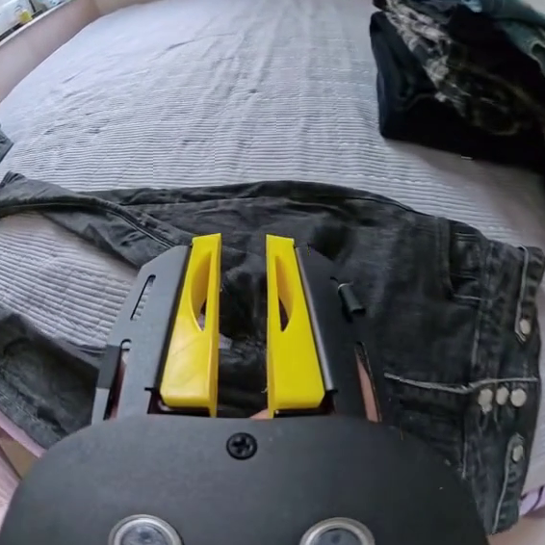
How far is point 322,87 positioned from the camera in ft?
1.563

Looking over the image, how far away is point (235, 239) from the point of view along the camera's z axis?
0.329 m

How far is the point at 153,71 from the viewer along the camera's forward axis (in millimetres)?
581

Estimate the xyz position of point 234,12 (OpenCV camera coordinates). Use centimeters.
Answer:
(-13.4, -104.3, 76.2)

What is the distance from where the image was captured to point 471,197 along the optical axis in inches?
13.48

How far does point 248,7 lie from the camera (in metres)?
0.786

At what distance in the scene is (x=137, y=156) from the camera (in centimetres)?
42.6

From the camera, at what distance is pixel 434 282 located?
282mm

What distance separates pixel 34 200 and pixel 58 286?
0.214 metres

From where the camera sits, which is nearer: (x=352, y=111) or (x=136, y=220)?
(x=136, y=220)

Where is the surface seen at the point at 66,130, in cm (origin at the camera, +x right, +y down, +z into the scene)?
(-52.9, -35.1, 50.1)

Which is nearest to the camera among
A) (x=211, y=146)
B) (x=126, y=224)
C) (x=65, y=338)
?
(x=65, y=338)

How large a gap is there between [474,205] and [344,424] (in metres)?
0.423

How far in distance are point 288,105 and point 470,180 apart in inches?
14.05

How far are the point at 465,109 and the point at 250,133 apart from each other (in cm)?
35.7

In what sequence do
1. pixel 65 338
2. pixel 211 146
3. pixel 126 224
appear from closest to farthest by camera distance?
1. pixel 65 338
2. pixel 126 224
3. pixel 211 146

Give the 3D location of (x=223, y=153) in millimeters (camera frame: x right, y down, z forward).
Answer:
(-79, -195, 411)

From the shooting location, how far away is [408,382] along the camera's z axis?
9.46 inches

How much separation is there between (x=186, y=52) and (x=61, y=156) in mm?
497

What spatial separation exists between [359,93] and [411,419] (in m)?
0.552

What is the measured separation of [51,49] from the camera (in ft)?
3.077

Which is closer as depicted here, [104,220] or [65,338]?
[65,338]

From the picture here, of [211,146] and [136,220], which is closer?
[136,220]
